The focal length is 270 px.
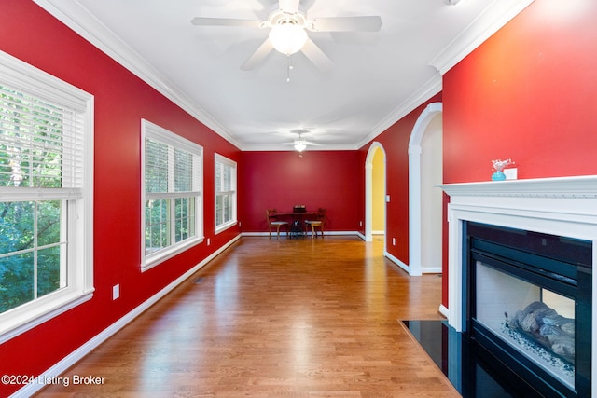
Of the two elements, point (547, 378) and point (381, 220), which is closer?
point (547, 378)

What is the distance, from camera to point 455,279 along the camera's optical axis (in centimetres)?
244

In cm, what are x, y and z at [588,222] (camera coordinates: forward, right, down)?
(132, 140, 11)

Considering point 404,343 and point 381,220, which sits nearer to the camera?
point 404,343

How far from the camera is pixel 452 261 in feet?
8.18

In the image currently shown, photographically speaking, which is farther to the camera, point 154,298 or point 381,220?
point 381,220

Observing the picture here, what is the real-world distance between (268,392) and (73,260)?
68.2 inches

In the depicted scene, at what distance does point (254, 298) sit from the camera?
3.28 meters

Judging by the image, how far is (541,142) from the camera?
5.53ft

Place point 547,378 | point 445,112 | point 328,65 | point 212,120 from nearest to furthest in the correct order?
point 547,378, point 328,65, point 445,112, point 212,120

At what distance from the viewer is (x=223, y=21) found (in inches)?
66.4

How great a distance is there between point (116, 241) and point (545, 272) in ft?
10.7

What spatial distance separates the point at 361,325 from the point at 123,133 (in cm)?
290

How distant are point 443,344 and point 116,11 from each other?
365cm

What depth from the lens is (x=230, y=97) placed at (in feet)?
12.7

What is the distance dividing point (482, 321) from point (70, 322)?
3.16 meters

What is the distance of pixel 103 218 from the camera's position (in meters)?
2.32

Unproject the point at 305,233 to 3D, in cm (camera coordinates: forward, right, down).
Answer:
(788, 20, 100)

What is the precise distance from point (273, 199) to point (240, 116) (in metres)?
3.58

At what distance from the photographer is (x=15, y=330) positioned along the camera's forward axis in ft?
5.13

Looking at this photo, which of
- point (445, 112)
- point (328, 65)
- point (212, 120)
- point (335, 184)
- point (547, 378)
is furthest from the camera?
point (335, 184)

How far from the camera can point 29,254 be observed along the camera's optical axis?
5.77 ft

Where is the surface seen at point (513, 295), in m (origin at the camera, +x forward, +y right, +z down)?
(2.05, 1.61, 0.72)
